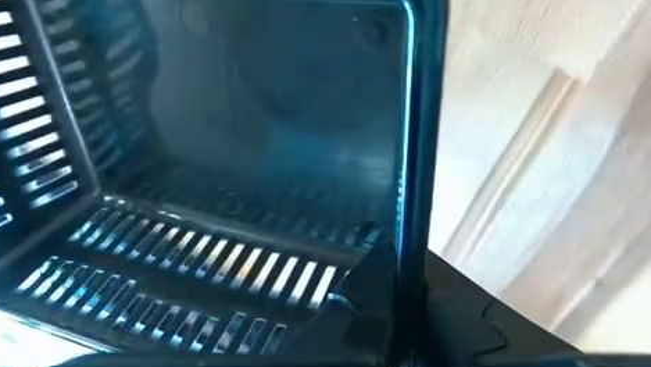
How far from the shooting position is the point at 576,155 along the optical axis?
0.16 m

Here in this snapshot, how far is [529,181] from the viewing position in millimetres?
167

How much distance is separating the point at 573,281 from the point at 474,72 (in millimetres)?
94

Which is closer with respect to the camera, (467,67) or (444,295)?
(444,295)

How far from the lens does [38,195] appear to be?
0.18m

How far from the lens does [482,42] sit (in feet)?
0.51

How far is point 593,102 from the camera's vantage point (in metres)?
0.15

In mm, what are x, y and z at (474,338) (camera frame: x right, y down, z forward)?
(21, 22, 61)

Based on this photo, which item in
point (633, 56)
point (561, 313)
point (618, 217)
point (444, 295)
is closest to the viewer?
point (444, 295)

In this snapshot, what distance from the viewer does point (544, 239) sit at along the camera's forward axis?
0.17 m

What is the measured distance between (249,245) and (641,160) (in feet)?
0.48

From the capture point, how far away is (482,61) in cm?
15.8

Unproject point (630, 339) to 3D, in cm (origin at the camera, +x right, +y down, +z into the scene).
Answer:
(12.6, 6.5, 17.3)

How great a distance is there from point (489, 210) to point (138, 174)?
0.15 metres

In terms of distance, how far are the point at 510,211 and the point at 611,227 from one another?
0.04 m

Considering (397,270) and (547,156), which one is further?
(547,156)

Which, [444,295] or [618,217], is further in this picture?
[618,217]

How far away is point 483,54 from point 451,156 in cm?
4.1

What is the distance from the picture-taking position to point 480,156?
17.2 centimetres

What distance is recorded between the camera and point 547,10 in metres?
0.14

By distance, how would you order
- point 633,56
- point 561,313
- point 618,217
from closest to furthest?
point 633,56 → point 618,217 → point 561,313

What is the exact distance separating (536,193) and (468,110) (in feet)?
0.14

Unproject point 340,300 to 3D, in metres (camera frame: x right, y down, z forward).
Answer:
(0.003, 0.019, 0.074)
